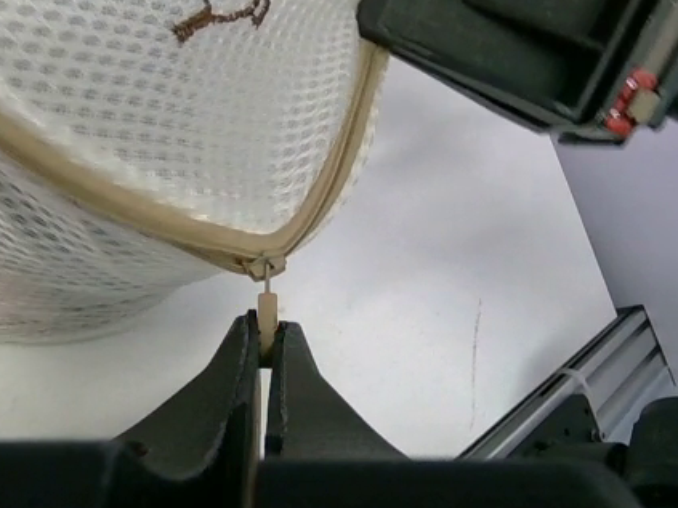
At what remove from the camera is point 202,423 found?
0.084m

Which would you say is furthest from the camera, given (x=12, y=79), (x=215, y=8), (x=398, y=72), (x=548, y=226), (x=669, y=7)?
(x=548, y=226)

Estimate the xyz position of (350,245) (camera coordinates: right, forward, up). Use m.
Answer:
(0.007, 0.410, 0.005)

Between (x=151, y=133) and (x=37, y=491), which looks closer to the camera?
(x=37, y=491)

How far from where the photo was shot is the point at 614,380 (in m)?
0.598

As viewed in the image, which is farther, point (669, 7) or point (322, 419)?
point (669, 7)

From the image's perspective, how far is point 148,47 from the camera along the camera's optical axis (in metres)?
0.141

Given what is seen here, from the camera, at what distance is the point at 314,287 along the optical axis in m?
0.380

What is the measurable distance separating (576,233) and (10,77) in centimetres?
59.4

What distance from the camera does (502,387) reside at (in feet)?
1.588

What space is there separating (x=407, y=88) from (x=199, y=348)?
0.284 m

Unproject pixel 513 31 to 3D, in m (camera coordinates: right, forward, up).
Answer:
(0.058, 0.212, 0.074)

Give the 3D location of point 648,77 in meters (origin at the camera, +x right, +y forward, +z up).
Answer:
(0.094, 0.196, 0.054)

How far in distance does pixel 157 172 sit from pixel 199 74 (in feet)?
0.097

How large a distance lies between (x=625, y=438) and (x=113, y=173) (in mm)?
580

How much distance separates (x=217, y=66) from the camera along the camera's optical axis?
6.07 inches

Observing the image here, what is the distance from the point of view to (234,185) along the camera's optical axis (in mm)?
150

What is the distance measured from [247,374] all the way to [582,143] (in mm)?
171

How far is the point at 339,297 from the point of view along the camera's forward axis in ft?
1.283

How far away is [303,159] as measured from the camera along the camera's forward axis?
0.545 ft

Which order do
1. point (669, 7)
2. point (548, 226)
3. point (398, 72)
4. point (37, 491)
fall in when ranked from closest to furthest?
1. point (37, 491)
2. point (669, 7)
3. point (398, 72)
4. point (548, 226)

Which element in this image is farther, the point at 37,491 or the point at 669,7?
the point at 669,7

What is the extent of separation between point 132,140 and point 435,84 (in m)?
0.429
